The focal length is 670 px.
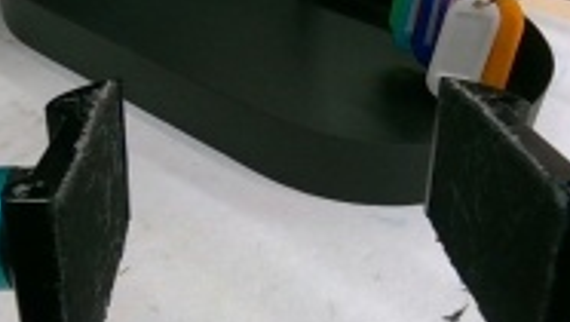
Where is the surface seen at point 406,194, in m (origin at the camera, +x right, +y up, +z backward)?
(0.044, -0.013, -0.251)

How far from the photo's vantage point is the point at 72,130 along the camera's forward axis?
93 mm

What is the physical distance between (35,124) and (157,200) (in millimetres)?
73

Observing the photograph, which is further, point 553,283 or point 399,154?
point 399,154

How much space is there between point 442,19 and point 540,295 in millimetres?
211

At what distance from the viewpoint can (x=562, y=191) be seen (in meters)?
0.08

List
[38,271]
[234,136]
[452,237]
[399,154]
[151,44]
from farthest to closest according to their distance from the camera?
[151,44], [234,136], [399,154], [452,237], [38,271]

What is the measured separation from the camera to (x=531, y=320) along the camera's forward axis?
86 mm

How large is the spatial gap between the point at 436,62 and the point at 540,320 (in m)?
0.21

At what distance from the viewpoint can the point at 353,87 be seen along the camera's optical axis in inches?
12.30

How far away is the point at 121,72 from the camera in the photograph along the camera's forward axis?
0.929 ft

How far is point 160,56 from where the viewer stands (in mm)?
323

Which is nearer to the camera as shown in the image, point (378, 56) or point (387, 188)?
point (387, 188)

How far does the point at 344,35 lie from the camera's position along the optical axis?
34.9 centimetres

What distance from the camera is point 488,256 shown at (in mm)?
98

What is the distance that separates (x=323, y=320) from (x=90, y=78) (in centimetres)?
16.3

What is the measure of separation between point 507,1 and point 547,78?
0.04 m

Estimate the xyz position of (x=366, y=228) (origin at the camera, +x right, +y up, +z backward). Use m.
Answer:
(0.029, -0.024, -0.245)

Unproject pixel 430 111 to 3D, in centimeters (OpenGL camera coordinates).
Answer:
(6.4, 2.2, -30.2)

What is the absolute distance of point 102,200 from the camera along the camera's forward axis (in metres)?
0.10

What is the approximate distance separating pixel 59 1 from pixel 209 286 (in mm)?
217

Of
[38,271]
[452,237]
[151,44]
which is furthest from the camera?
[151,44]

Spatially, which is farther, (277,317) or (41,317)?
(277,317)
